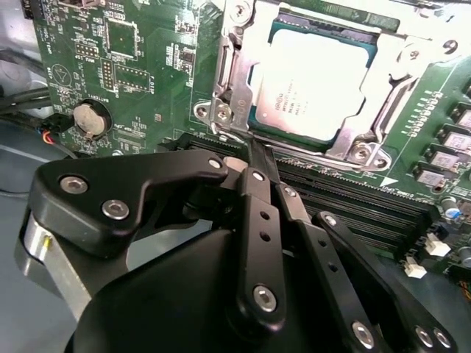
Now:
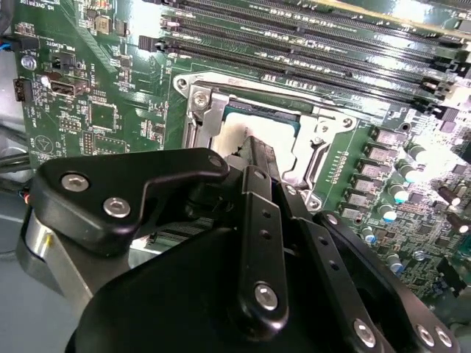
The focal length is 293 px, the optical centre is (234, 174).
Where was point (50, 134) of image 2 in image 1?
[66, 62]
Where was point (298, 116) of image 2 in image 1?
[375, 36]
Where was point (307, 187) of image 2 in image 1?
[375, 140]
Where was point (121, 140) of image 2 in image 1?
[144, 71]
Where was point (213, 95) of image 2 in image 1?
[258, 4]
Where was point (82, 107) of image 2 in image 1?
[97, 27]
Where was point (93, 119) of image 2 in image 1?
[111, 43]
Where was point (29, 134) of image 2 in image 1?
[46, 63]
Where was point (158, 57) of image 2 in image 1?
out of view
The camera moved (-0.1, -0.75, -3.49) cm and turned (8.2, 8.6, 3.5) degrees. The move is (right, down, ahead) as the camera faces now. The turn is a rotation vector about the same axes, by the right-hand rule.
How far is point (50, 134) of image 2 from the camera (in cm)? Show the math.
Same point in image 1: (66, 62)
Lens distortion: small
Corrected for the turn = (66, 62) rotated by (-8.2, -8.6, -3.5) degrees = (5, 111)
Disparity in x = 5 - 50 = -45 px
Pixels from centre = 5 - 234 = -229 px
Depth = (focal length * move right - pixels from centre * move ahead) / disparity = (293 * (-0.1) - (-229) * (-3.49)) / (-45) = (-29.3 - 799.21) / (-45) = -828.51 / (-45) = 18.4 cm
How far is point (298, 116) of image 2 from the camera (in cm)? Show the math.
Same point in image 1: (375, 36)
Lens distortion: small
Corrected for the turn = (375, 36) rotated by (-8.2, -8.6, -3.5) degrees = (312, 84)
Disparity in y = 84 - 116 = -32 px
Pixels from centre = 84 - 174 = -90 px
Depth = (focal length * move down - pixels from centre * move ahead) / disparity = (293 * (-0.75) - (-90) * (-3.49)) / (-32) = (-219.75 - 314.1) / (-32) = -533.85 / (-32) = 16.7 cm
